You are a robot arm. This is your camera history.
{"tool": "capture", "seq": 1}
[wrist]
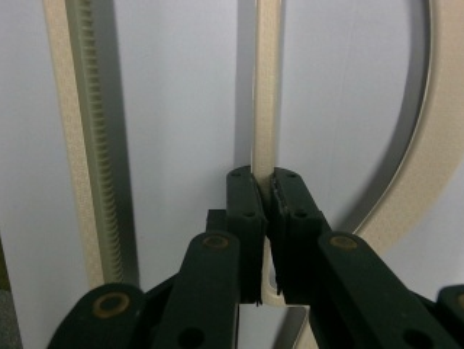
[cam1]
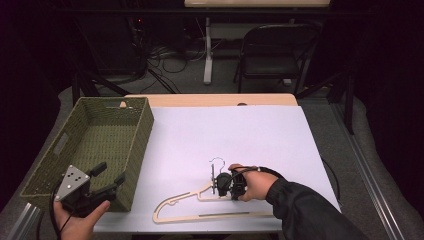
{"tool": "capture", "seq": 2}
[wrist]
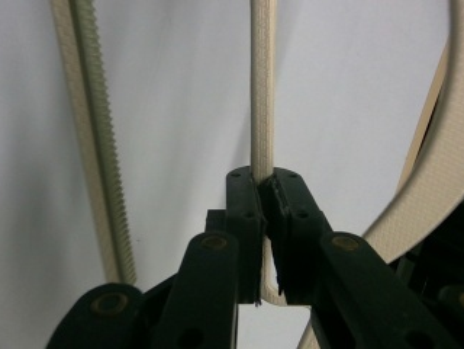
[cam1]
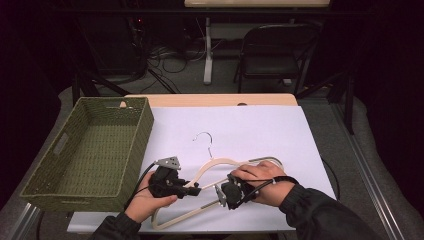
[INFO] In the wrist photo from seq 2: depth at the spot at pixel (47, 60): 13 cm.
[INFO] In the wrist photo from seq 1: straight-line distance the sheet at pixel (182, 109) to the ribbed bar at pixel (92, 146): 3 cm.
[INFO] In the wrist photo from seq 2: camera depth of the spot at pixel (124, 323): 5 cm.
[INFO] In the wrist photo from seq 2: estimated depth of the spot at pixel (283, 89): 23 cm.
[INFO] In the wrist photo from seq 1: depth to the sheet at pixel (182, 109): 10 cm.
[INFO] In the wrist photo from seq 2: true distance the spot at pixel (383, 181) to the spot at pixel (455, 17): 33 cm.
